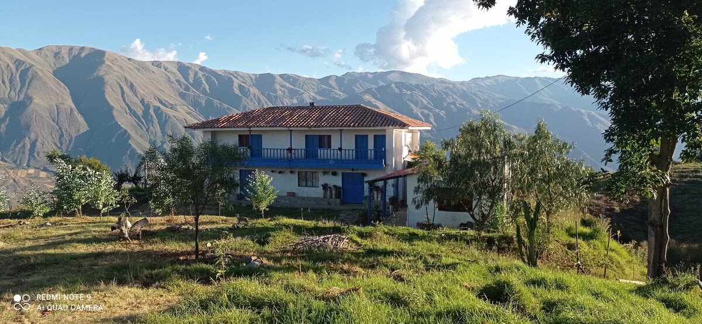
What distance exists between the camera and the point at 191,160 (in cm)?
1049

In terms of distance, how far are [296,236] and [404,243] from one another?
3608mm

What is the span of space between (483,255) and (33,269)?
11.2 meters

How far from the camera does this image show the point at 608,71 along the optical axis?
960 cm

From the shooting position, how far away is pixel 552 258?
13.6 m

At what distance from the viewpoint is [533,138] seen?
43.2 feet

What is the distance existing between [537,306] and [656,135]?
4.78 metres

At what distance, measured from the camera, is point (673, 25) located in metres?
8.51

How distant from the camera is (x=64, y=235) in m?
15.2

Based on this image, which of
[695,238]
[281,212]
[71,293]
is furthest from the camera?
[281,212]

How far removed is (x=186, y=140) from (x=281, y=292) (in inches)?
222

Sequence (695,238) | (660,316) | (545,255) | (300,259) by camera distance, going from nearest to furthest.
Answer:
(660,316)
(300,259)
(545,255)
(695,238)

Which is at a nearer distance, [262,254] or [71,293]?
[71,293]

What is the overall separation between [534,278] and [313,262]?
4836 mm

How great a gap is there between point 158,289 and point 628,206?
26.5 m

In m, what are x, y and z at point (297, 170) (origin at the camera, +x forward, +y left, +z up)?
(28.66, 3.64, -0.58)

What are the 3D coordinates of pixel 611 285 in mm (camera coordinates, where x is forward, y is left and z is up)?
(8227, -5086, -2403)

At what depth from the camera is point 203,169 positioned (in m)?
10.5

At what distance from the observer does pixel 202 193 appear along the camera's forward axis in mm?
10812

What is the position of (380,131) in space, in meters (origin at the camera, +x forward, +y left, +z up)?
(26.58, -1.86, 1.90)

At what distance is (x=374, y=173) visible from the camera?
87.2 feet

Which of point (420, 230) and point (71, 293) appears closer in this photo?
point (71, 293)

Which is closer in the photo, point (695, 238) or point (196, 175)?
point (196, 175)
